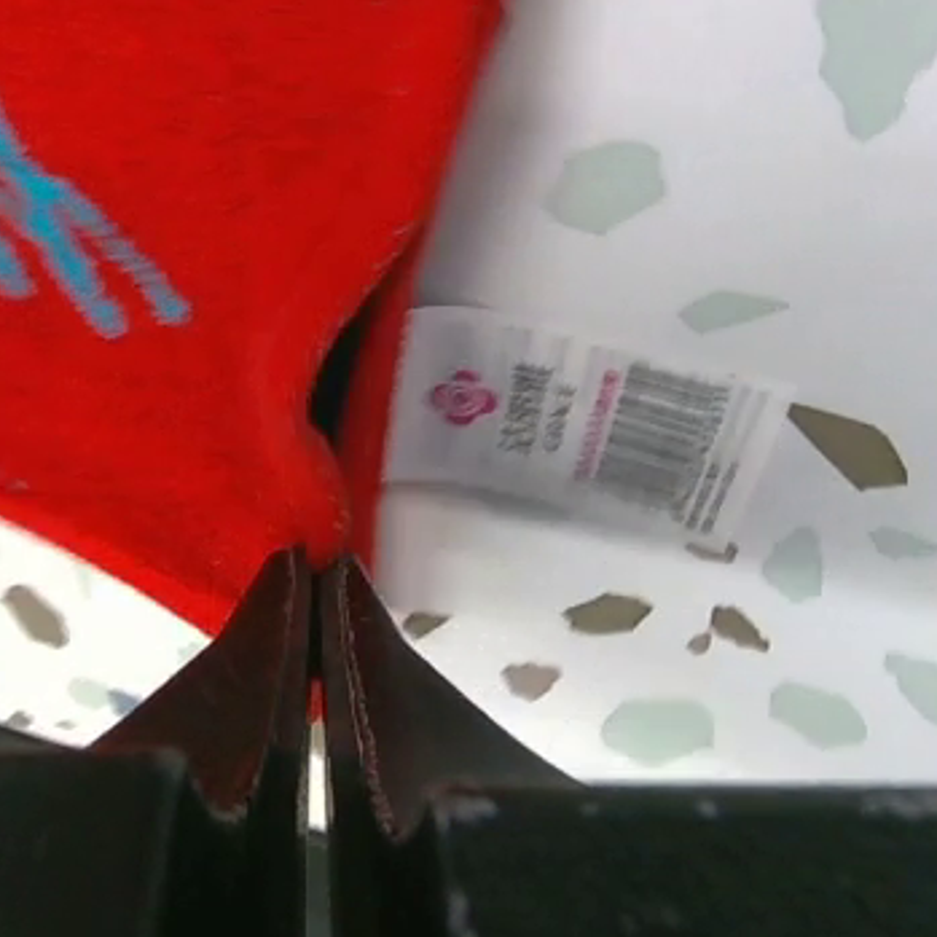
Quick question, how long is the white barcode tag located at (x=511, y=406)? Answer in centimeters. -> about 5.0 centimeters
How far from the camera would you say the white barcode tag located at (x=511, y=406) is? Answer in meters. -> about 0.146 meters
